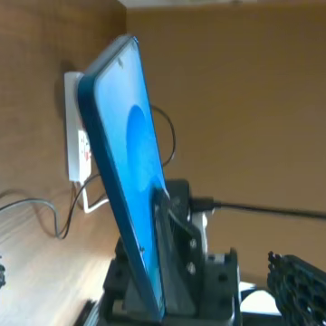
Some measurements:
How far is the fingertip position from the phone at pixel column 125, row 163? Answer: The gap is 43 mm.
